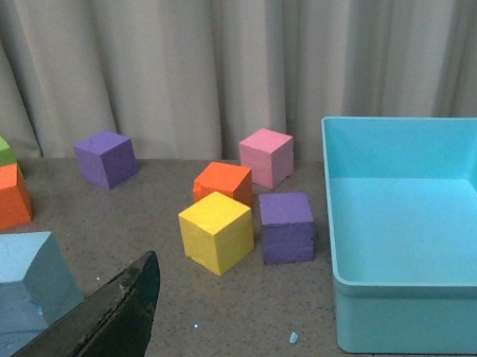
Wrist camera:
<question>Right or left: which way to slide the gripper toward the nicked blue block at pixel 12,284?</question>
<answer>With respect to the fingers, the nicked blue block at pixel 12,284 is located on the left.</answer>
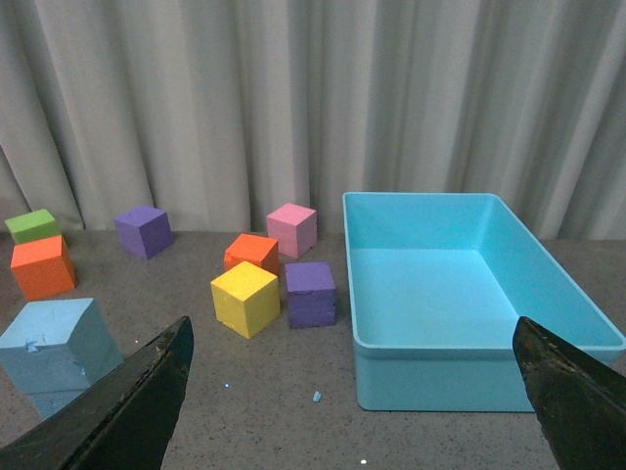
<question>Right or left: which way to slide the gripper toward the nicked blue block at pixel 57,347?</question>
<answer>With respect to the fingers, the nicked blue block at pixel 57,347 is located on the left.</answer>
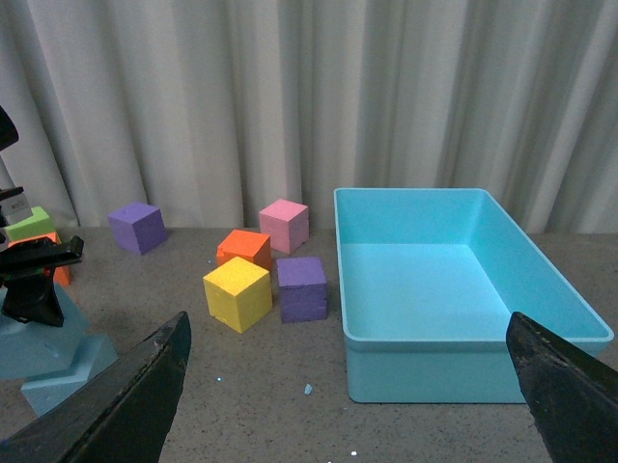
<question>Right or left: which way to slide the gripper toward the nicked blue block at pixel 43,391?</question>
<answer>With respect to the fingers, the nicked blue block at pixel 43,391 is located on the left.</answer>
